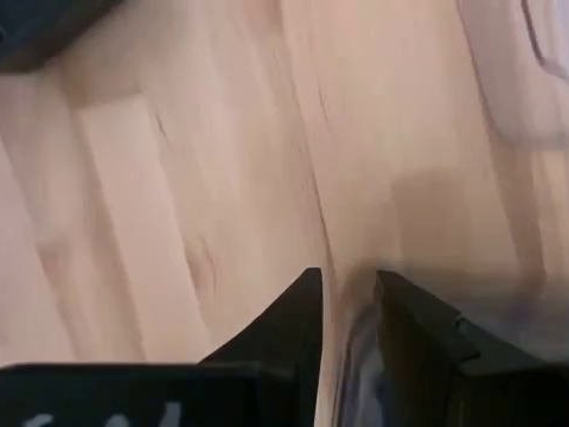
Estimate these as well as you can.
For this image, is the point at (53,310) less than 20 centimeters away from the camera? no
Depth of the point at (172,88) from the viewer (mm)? Looks like 243 millimeters.
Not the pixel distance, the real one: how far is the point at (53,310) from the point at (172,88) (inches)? It comes to 6.5 inches.
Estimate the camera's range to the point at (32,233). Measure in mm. Close to 258 millimeters.
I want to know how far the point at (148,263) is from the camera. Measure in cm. About 25.9 centimeters.
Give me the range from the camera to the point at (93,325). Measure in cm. Looks like 26.6 centimeters.
